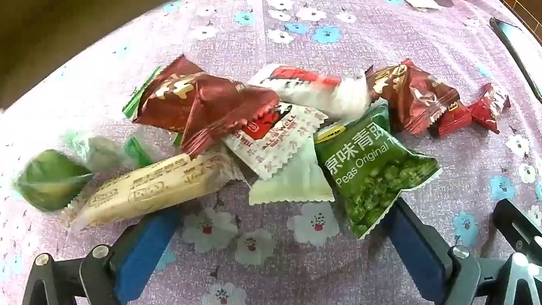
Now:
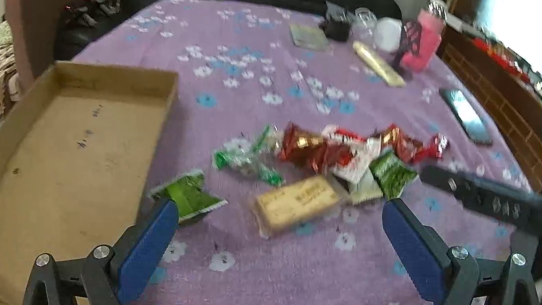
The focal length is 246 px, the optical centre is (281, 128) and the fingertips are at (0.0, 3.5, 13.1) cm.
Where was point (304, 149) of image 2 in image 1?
[169, 103]
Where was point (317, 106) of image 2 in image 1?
[269, 34]
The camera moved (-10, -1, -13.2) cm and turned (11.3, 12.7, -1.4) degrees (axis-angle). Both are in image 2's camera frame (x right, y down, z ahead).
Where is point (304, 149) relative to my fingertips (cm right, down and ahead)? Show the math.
In image 1: (169, 103)
Lens distortion: small
With the camera's turn undone = (169, 103) rotated by (-11.3, -12.7, 1.4) degrees = (95, 148)
Parallax in x = 95 − 304 = -209 px
Pixels from centre = 95 − 281 = -186 px
Depth = (focal length × move right − pixels from centre × move ahead) ÷ parallax = (246 × (-10) − (-186) × (-13.2)) ÷ (-209) = (-2460 − 2455.2) ÷ (-209) = -4915.2 ÷ (-209) = 23.5 cm
Right of the camera = (x − centre x) × depth ÷ focal length = (304 − 281) × 23.5 ÷ 246 = 2.2 cm
Down from the camera = (y − centre y) × depth ÷ focal length = (149 − 128) × 23.5 ÷ 246 = 2.0 cm
From the fingertips = (right, down, depth) − fingertips = (2.2, 2.0, 23.5) − (0.0, 3.5, 13.1) = (2.2, -1.5, 10.4) cm
Between the fingers? no
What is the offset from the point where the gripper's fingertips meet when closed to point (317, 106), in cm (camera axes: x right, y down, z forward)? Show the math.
In image 1: (269, 34)
Lens distortion: small
With the camera's turn undone = (269, 34) rotated by (-11.3, -12.7, 1.4) degrees = (217, 83)
Parallax in x = 217 − 317 = -100 px
Pixels from centre = 217 − 281 = -64 px
Depth = (focal length × move right − pixels from centre × move ahead) ÷ parallax = (246 × (-10) − (-64) × (-13.2)) ÷ (-100) = (-2460 − 844.8) ÷ (-100) = -3304.8 ÷ (-100) = 33.0 cm
Right of the camera ≈ 5.0 cm
Down from the camera ≈ -2.9 cm
From the fingertips = (right, down, depth) − fingertips = (5.0, -2.9, 33.0) − (0.0, 3.5, 13.1) = (5.0, -6.4, 19.9) cm
Between the fingers? no
